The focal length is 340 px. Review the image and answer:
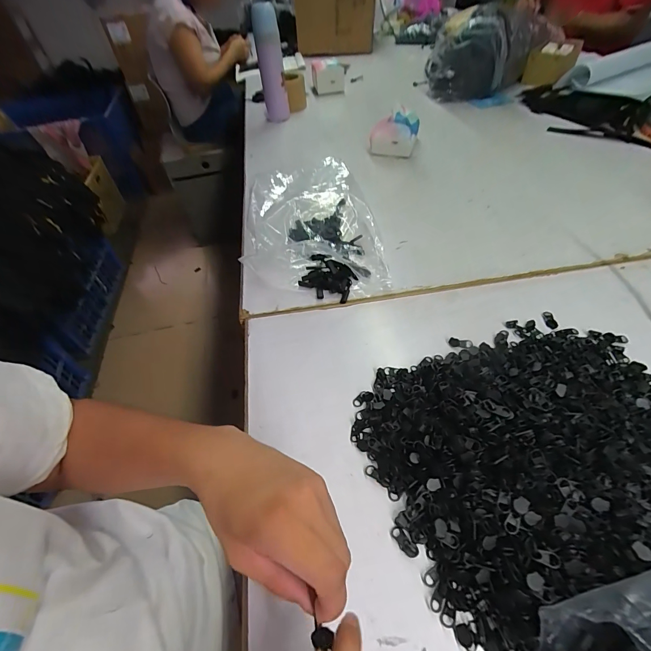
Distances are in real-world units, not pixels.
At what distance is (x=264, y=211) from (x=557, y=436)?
505 millimetres

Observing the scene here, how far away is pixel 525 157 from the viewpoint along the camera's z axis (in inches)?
29.46

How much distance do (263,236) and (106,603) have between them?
1.546ft

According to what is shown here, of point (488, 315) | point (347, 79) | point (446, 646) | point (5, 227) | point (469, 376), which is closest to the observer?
point (446, 646)

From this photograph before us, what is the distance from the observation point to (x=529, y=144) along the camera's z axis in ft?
2.549

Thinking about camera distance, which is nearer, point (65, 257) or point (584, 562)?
point (584, 562)

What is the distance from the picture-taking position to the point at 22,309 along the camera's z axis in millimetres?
911

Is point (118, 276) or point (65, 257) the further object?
point (118, 276)

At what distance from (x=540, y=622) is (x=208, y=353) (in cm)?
146.0

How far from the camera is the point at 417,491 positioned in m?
0.306

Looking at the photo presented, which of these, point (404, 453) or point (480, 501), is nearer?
point (480, 501)

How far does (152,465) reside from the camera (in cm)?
27.7

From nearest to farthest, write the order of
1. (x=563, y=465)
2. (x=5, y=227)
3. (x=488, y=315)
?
(x=563, y=465) → (x=488, y=315) → (x=5, y=227)

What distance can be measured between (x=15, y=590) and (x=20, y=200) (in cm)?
126.9

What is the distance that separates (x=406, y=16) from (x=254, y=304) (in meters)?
2.056

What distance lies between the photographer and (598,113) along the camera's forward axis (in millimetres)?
809

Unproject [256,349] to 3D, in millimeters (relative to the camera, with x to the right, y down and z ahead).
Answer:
(-89, 31, 441)

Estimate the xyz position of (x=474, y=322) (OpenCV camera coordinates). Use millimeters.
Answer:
(194, -3, 442)

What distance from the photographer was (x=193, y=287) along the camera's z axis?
5.822 feet

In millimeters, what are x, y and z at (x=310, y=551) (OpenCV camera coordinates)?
(-8, 120, 181)

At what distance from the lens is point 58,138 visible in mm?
1813

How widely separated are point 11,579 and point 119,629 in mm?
111

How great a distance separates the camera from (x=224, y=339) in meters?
1.558
